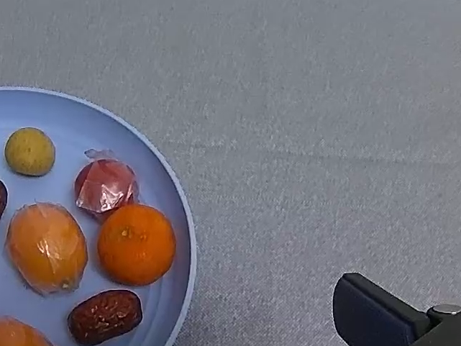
Quick one: the date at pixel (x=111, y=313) wider than 0.4 inches? (yes/no)
=> yes
In the wrist camera's frame, what's the left/right, up/down and forward/back translation from the small yellow fruit at pixel (x=30, y=155) to the date at pixel (x=111, y=313)? Report lengths in inches.
=> right 1.8 inches, then down 2.7 inches, then back 2.1 inches
Suppose the fingers open to 2 inches. Is the small yellow fruit at pixel (x=30, y=155) narrow enough to slip between them? (yes/no)
=> yes
